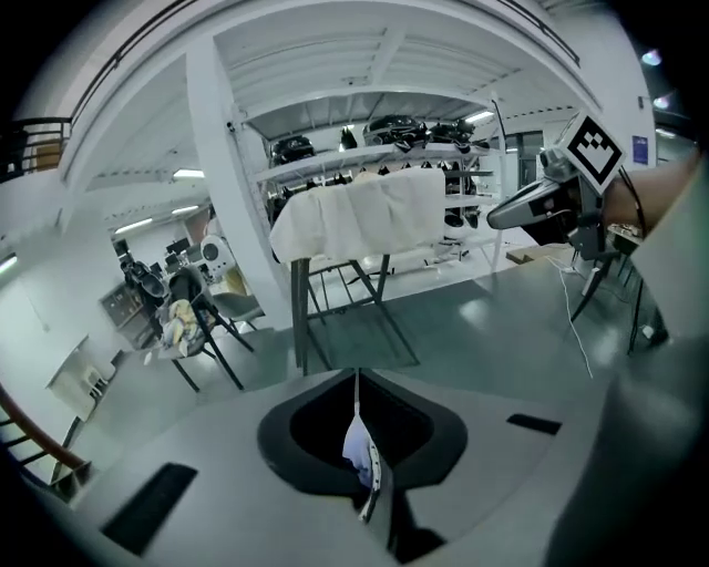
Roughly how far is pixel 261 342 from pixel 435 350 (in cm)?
129.8

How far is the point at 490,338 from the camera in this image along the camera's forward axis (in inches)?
34.39

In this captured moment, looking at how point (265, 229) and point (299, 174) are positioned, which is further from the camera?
point (299, 174)

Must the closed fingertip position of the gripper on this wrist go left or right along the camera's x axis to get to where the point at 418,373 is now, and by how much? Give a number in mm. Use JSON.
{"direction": "right", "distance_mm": 346}

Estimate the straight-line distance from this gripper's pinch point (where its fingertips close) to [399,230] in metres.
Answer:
0.389

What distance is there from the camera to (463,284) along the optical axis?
4.543ft

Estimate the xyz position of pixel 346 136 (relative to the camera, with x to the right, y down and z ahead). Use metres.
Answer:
(-0.068, -1.373, 1.237)

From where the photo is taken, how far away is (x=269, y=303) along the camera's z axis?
46.77 inches

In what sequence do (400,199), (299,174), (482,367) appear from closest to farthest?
(400,199) < (482,367) < (299,174)

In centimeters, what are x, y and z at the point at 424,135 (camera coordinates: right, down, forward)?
(45.9, -97.2, 81.6)

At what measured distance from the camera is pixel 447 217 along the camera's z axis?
4.397 ft

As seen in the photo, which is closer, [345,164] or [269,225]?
[269,225]

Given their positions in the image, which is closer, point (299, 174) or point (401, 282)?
point (299, 174)

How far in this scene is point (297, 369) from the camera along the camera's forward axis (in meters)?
0.986

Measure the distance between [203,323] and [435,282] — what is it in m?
1.969

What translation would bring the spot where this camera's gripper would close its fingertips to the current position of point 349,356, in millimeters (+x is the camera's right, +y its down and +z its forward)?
(-34, 393, 906)

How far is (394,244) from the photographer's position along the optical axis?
440 mm

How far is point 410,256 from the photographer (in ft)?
4.347

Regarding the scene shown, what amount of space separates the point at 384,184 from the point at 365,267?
3.112 ft

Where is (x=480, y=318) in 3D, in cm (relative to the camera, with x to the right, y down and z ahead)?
(90.9, 23.4, 102.6)

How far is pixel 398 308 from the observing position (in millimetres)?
1306

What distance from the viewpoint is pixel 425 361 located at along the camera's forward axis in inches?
34.40

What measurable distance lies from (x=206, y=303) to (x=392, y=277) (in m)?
1.794

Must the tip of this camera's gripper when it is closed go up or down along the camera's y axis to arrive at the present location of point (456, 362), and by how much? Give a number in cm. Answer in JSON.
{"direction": "down", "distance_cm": 38.3}

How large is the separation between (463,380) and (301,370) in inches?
37.05

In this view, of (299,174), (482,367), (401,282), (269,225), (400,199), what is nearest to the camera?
(400,199)

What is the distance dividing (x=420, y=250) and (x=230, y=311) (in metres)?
1.661
